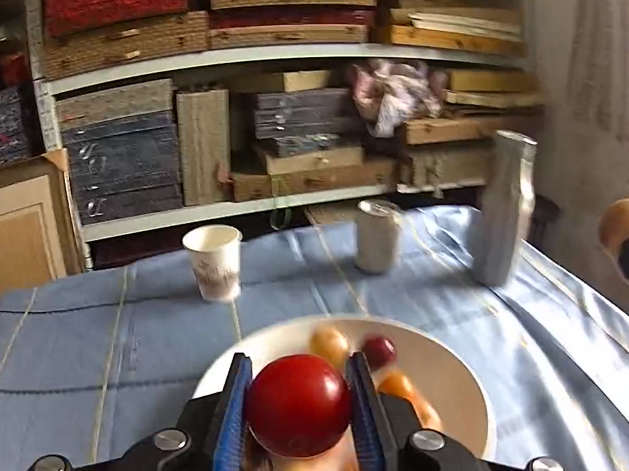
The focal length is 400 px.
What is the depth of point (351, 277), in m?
0.56
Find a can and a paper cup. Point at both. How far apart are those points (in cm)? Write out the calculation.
Can: at (378, 244), depth ≈ 53.9 cm
Paper cup: at (214, 262), depth ≈ 48.4 cm
Difference across the image ≈ 21.4 cm
Depth difference = 53.9 - 48.4 = 5.5 cm
Straight-line distance = √(difference across the image² + depth difference²) = √(21.4² + 5.5²) = 22.1 cm
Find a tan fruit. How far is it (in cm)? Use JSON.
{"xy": [628, 229], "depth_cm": 11.9}
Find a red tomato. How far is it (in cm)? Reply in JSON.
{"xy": [298, 406], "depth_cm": 9.8}
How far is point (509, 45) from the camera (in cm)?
128.0
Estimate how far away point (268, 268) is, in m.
0.58
